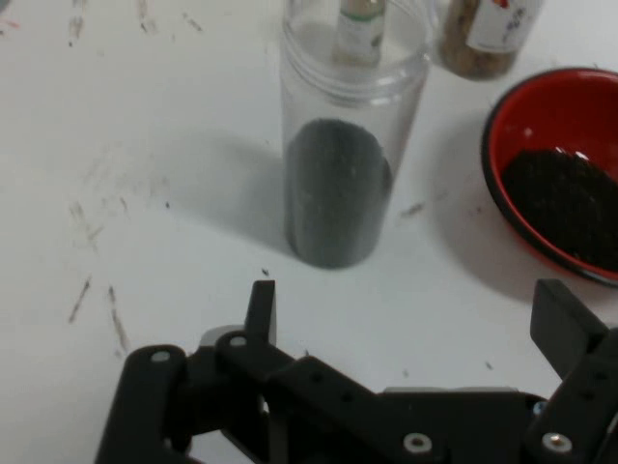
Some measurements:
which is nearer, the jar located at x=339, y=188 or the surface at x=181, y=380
surface at x=181, y=380
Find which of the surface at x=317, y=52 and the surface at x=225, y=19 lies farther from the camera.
surface at x=225, y=19
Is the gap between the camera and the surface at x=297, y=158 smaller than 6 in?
no
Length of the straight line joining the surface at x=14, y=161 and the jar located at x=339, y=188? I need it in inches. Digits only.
9.6
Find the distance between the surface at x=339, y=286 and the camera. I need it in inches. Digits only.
14.4
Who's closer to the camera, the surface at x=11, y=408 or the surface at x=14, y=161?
surface at x=11, y=408
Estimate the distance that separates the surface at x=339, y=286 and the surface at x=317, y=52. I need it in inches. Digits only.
7.0
